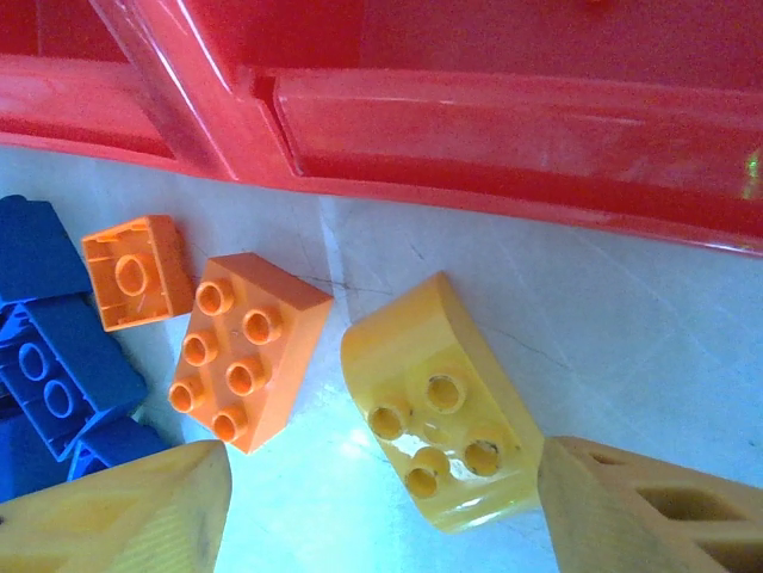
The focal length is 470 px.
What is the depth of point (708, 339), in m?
0.103
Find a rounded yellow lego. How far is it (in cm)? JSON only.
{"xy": [435, 406], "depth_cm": 10.4}
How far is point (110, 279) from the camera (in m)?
0.154
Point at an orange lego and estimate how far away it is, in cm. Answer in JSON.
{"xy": [244, 346], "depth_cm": 12.6}
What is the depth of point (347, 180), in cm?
9.0
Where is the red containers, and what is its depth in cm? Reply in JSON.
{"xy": [501, 131], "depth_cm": 7.3}
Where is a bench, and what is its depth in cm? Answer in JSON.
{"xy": [632, 310], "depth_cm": 10.8}
